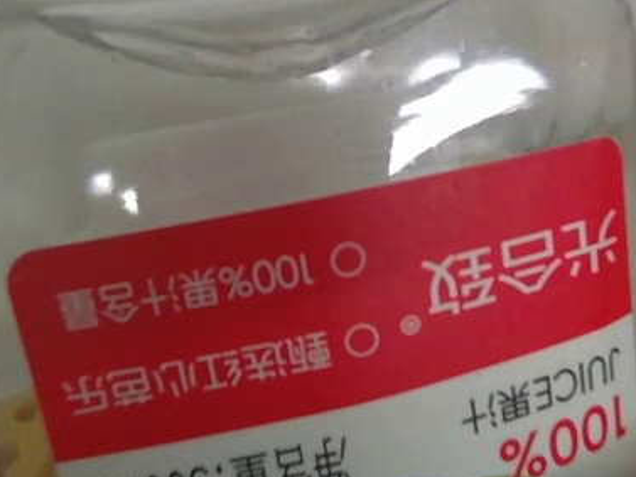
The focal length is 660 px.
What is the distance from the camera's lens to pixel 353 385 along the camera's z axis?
0.053 meters

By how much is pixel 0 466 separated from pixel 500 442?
4.6 cm

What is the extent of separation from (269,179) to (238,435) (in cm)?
2.0

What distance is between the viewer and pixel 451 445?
5.4 centimetres

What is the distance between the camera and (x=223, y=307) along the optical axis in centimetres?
5.1

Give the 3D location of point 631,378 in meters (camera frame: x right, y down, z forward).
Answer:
(0.028, 0.013, 0.059)

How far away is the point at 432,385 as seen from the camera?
0.053m

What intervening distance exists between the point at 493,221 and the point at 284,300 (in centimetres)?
1.7

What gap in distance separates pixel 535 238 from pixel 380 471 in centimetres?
2.2

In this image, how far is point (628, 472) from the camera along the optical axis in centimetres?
6.2

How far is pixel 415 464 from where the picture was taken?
54 millimetres

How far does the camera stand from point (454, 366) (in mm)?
53

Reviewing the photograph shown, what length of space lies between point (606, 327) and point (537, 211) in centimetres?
1.3

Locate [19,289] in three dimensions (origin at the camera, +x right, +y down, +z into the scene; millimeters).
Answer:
(-22, 4, 51)

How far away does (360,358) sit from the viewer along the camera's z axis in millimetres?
52

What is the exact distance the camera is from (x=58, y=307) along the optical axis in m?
0.051

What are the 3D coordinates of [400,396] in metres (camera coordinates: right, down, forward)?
(0.007, 0.012, 0.053)
